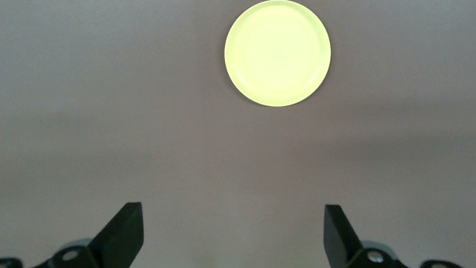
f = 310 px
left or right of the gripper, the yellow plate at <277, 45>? right
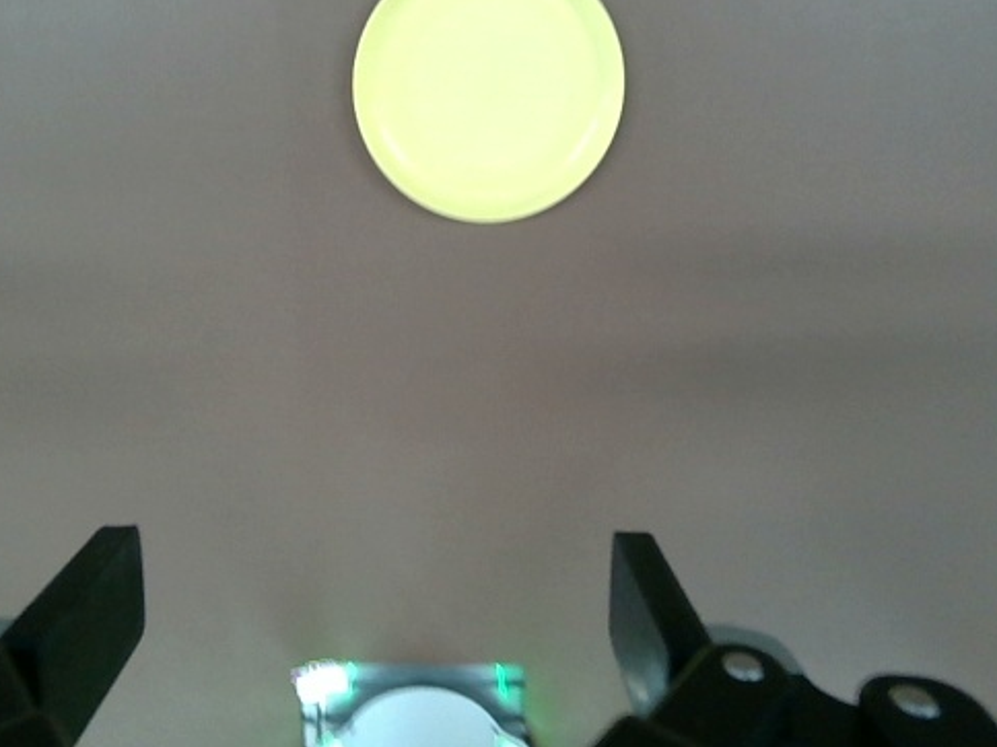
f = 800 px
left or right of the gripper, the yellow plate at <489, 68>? right
